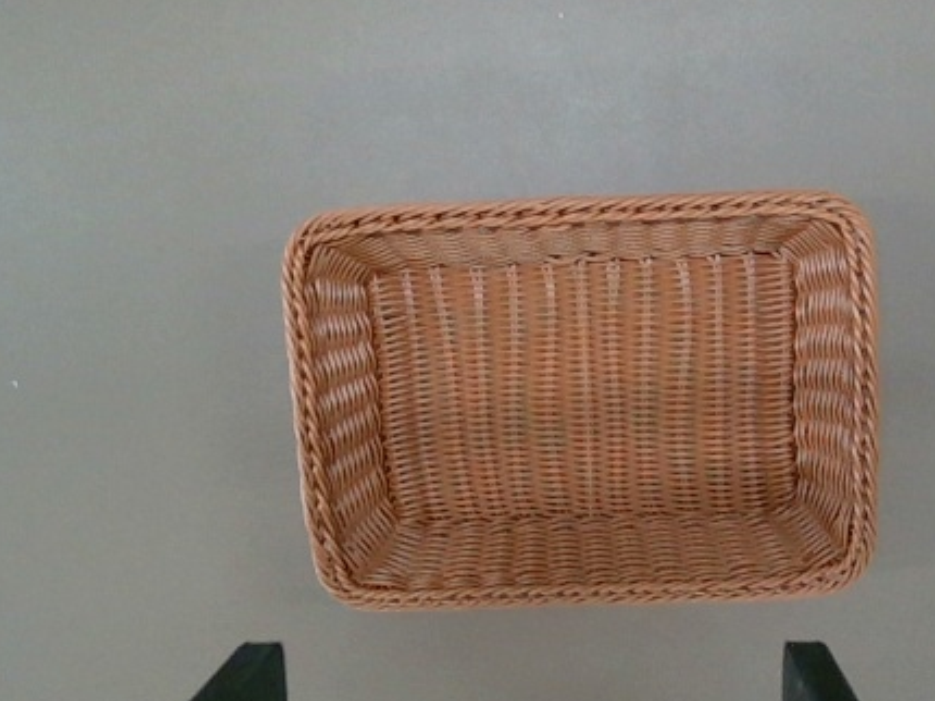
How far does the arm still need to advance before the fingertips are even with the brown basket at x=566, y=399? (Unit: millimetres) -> Close to 388 millimetres.
